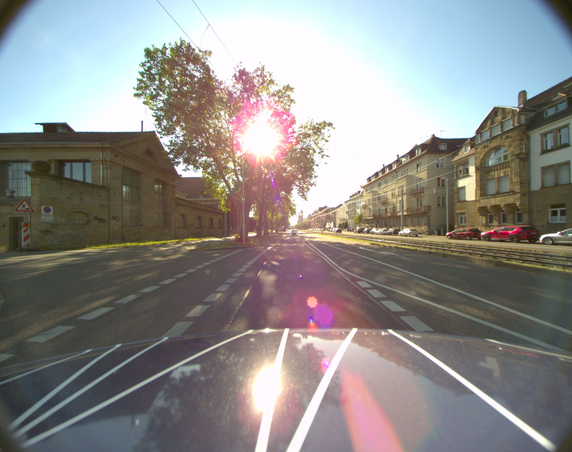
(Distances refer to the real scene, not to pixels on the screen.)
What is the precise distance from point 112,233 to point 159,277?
43.9ft

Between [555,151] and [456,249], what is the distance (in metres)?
18.2

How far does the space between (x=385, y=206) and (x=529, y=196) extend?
32665 mm

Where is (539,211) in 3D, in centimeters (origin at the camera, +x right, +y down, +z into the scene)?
(2651, -172, 2110)

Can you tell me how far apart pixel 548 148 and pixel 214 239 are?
38.9 metres

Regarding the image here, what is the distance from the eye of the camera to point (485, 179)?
26.0 m

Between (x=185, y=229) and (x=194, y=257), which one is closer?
(x=194, y=257)

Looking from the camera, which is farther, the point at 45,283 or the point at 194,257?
the point at 194,257

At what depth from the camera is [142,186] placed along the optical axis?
1963cm

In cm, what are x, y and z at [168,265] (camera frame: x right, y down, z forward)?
(-512, 162, 865)

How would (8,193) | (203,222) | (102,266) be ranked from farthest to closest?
(203,222) > (8,193) > (102,266)

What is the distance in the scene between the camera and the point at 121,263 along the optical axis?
351 inches

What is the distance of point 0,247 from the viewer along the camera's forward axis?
463 inches

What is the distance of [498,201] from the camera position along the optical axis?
24.2m

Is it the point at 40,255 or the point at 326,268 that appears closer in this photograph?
the point at 326,268

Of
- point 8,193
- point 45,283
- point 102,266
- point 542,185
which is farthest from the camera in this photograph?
point 542,185

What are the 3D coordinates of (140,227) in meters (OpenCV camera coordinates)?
(-13.86, -0.07, 18.92)

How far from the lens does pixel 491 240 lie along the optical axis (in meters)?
22.0

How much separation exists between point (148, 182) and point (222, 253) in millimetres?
13640

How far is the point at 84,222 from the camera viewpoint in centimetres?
1426

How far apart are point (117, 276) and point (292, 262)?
6573 mm

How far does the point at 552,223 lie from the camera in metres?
20.1

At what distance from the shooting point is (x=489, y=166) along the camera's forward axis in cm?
2557
